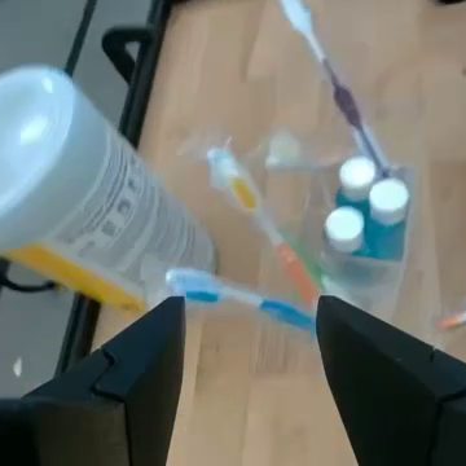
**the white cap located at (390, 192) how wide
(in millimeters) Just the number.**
22

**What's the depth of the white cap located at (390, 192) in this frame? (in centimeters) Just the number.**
25.6

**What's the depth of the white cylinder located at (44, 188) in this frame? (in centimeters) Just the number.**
20.4

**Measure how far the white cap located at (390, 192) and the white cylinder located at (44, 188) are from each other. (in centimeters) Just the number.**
19.8

